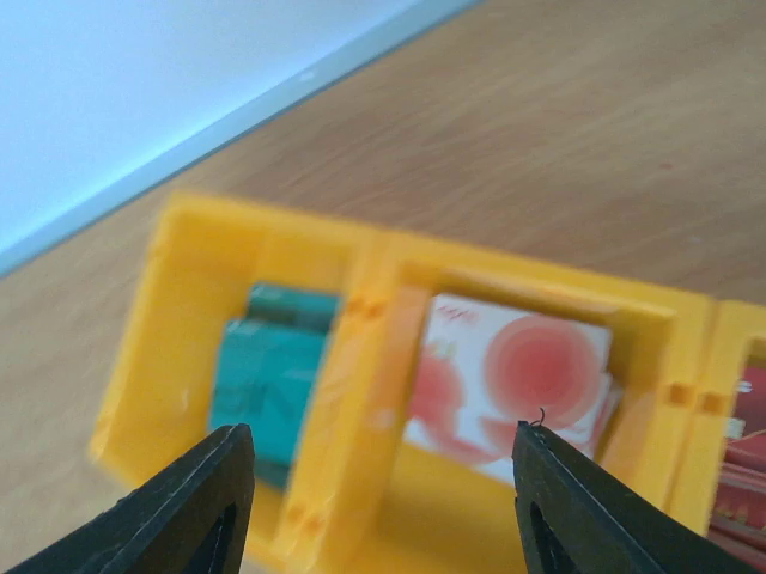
Q: Along the gripper's pointing direction, how far is the fingertip plane from the yellow tray at pixel (x=371, y=502)?
A: About 9.4 centimetres.
Q: How far left or right of the fingertips is the yellow tray at pixel (x=371, y=502)?
A: Left by 0.6 centimetres.
